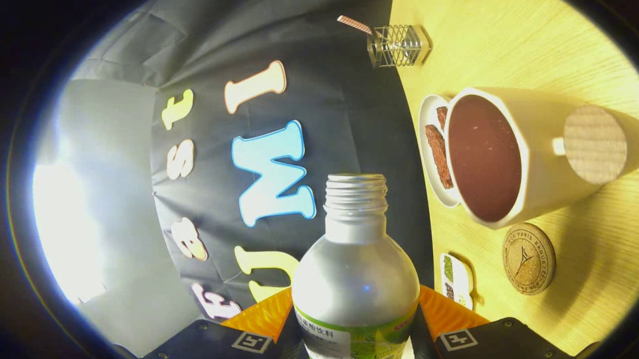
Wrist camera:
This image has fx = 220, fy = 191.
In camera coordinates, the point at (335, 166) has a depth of 62.5 cm.
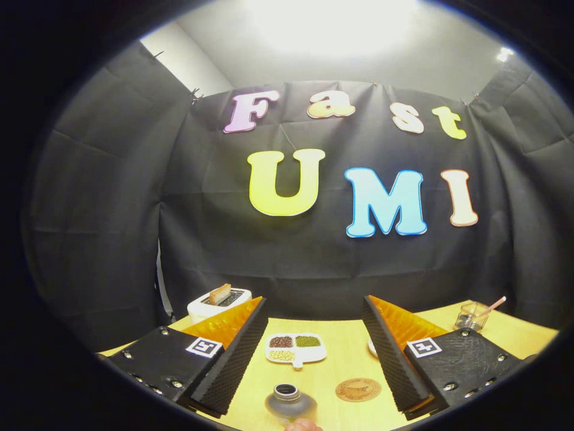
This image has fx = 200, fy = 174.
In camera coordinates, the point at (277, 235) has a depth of 68.3 cm.
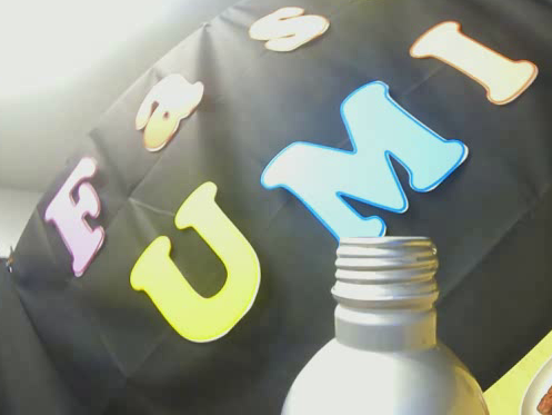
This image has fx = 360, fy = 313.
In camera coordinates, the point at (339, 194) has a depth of 65.6 cm.
